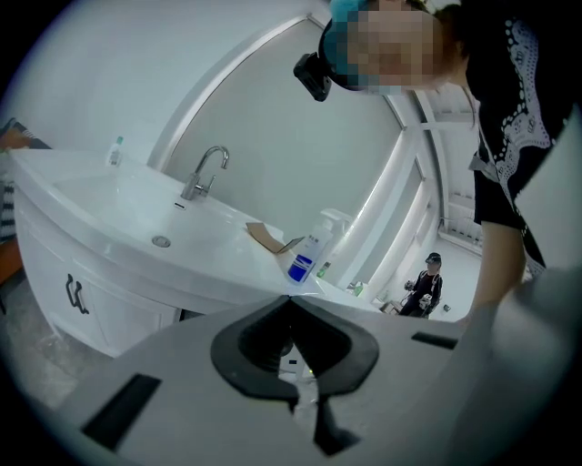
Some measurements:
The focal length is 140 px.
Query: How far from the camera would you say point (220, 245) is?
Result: It's 35.6 centimeters away.
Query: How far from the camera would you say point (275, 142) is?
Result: It's 80.4 centimeters away.
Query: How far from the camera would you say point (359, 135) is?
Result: It's 101.6 centimeters away.
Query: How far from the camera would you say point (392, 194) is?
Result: It's 117.1 centimeters away.
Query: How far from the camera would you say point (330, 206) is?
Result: It's 114.4 centimeters away.
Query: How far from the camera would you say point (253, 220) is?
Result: It's 68.5 centimeters away.
